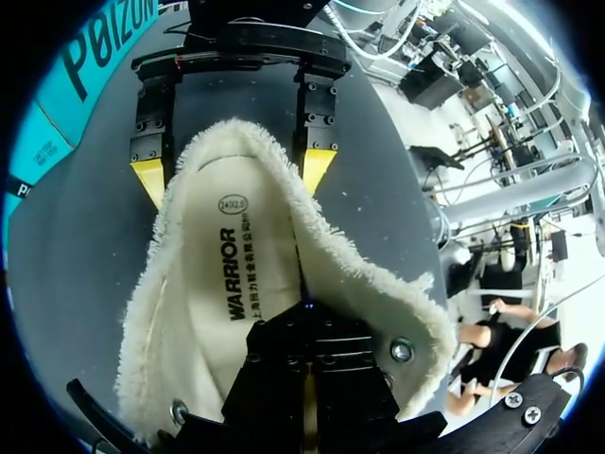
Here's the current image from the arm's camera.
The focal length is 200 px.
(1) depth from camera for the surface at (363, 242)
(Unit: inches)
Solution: 6.4 in
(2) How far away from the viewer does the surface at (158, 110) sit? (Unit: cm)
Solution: 6.8 cm
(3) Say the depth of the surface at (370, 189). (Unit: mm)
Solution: 175 mm
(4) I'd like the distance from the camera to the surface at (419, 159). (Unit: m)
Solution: 0.806 m
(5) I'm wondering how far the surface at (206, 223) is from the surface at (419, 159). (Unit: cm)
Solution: 98.1 cm
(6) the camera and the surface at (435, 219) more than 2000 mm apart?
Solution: No
